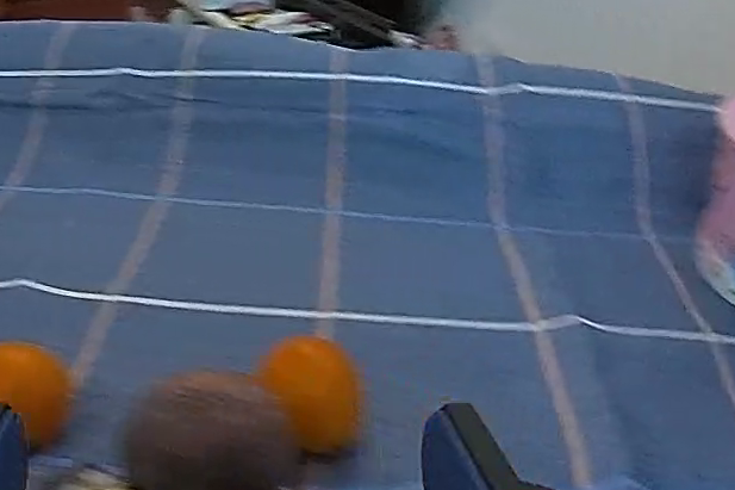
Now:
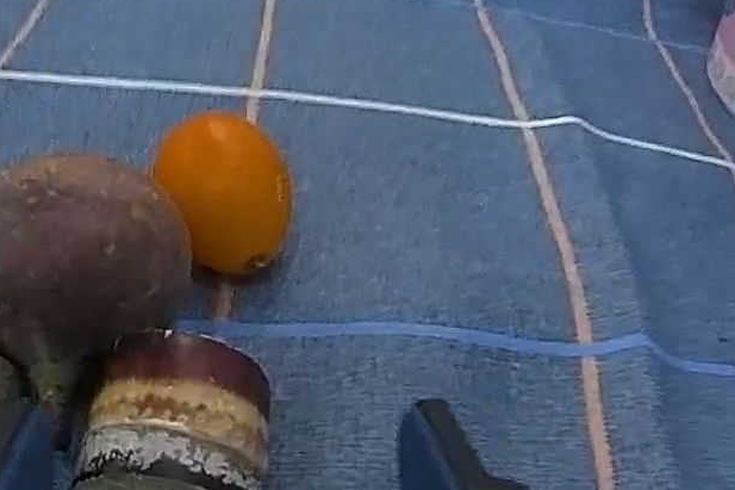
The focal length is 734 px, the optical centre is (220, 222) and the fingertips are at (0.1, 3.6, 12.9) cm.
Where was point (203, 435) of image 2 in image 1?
out of view
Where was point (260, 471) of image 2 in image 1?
out of view
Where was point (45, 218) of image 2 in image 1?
[205, 416]
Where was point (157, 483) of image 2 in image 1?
out of view
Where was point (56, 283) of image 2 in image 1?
[213, 461]
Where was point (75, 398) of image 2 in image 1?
out of view
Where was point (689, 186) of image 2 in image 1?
[674, 359]
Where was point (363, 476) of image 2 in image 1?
out of view
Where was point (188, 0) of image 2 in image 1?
[265, 235]
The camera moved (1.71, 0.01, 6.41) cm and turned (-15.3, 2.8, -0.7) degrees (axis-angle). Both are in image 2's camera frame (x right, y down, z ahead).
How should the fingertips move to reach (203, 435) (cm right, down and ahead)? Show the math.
Same point in image 1: out of view, so can't triangulate
Depth by eye ≈ 11.5 cm
Right of the camera = (x − centre x) × depth ÷ focal length = (203 − 220) × 11.5 ÷ 734 = -0.3 cm
Down from the camera = (y − centre y) × depth ÷ focal length = (435 − 222) × 11.5 ÷ 734 = 3.3 cm
Offset = (right, down, depth) − fingertips = (-0.3, 3.3, 11.5) − (0.1, 3.6, 12.9) = (-0.4, -0.3, -1.4) cm
Between the fingers? yes
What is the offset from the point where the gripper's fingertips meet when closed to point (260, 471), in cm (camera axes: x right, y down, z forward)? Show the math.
Same point in image 1: out of view, so can't triangulate
Depth by eye ≈ 11.9 cm
Right of the camera ≈ 0.7 cm
Down from the camera ≈ 4.2 cm
Offset = (right, down, depth) − fingertips = (0.7, 4.2, 11.9) − (0.1, 3.6, 12.9) = (0.6, 0.6, -1.0) cm
Between the fingers? yes
